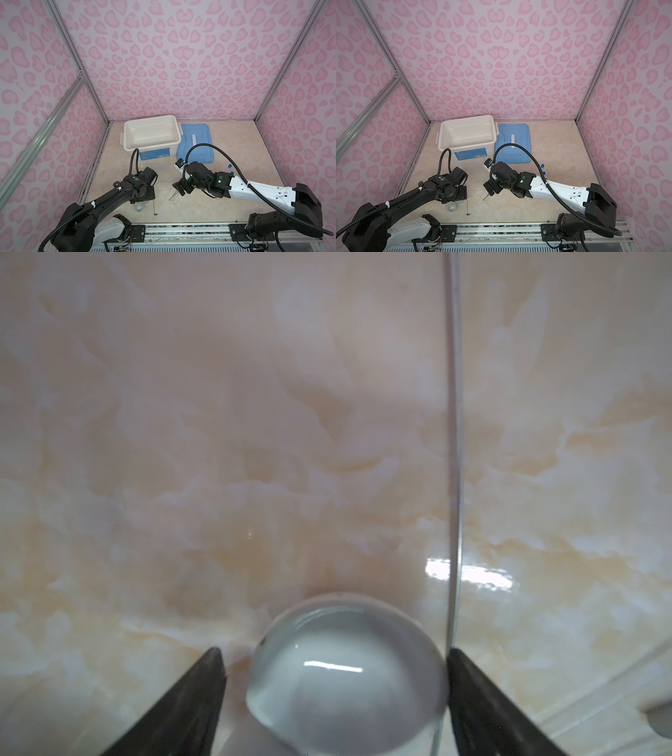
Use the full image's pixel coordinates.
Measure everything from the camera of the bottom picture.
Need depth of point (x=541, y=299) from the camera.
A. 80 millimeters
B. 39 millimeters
A. 80 millimeters
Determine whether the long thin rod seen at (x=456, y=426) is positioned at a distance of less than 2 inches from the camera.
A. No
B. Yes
A. No
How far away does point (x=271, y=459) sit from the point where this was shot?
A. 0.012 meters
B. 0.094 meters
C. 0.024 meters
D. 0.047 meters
B. 0.094 meters
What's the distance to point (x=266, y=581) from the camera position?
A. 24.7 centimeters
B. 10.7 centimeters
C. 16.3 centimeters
B. 10.7 centimeters
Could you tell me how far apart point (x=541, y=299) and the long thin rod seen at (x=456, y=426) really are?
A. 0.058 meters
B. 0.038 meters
B. 0.038 meters
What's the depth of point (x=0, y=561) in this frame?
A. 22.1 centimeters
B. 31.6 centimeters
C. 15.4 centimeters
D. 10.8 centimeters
D. 10.8 centimeters
